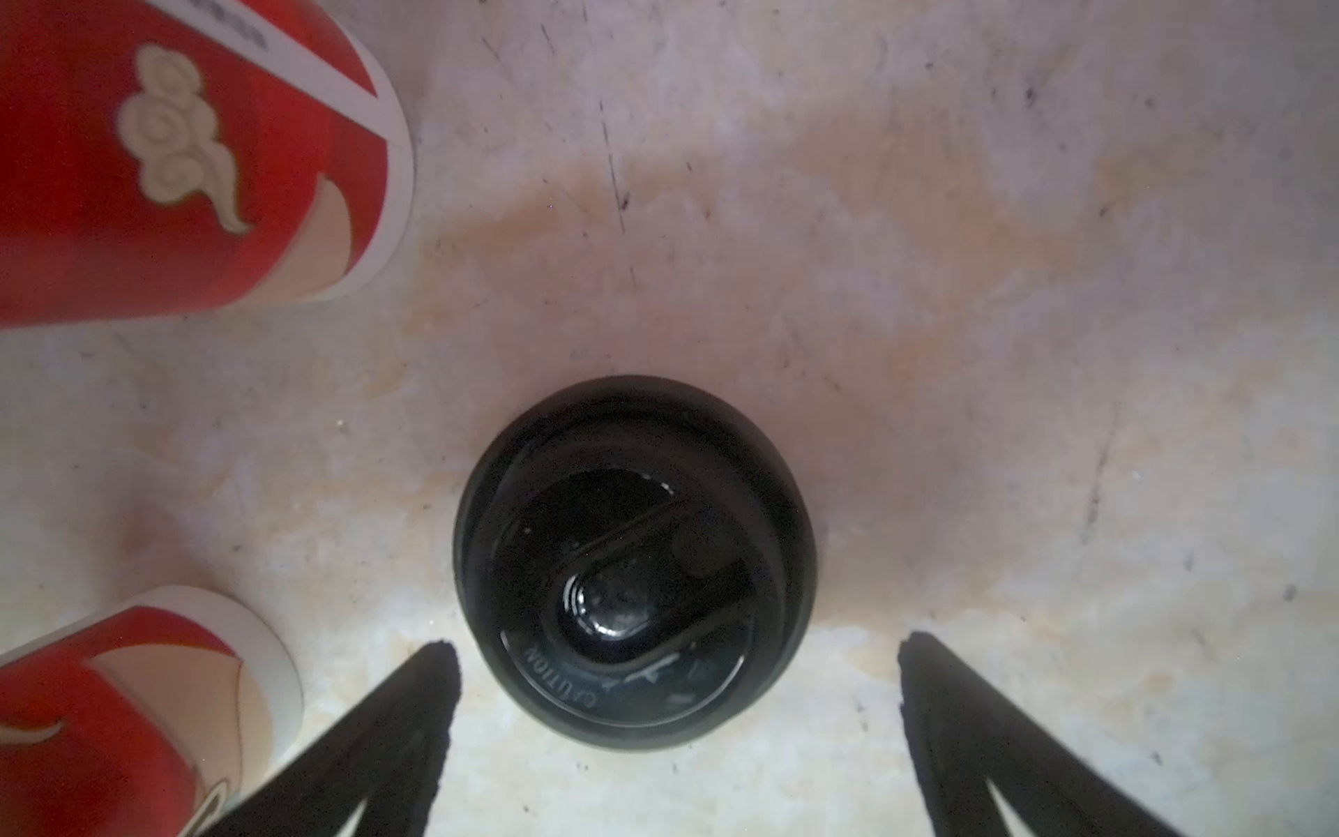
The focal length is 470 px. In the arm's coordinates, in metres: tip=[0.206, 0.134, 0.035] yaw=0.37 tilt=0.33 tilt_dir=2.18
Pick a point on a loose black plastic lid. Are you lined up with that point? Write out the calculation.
Loose black plastic lid: at (634, 563)
Going straight down, the gripper lands at: (681, 643)
Offset right in the picture ~ -0.011 m
Offset up in the picture ~ 0.017 m
Picture right, in the arm's axes = (cos(yaw), sin(yaw)) = (cos(0.37), sin(0.37)) = (0.932, 0.362)
Picture up, in the arm's axes = (-sin(yaw), cos(yaw)) = (-0.362, 0.932)
Move = offset right * picture right + offset up * picture up = -0.011 * (0.932, 0.362) + 0.017 * (-0.362, 0.932) = (-0.016, 0.012) m
Target = tip + move = (0.206, 0.134) + (-0.016, 0.012) = (0.190, 0.146) m
Length of the move = sqrt((-0.016)**2 + 0.012**2) = 0.02000 m
Lined up (within 0.02 m)? 0.02000 >= 0.02, so no
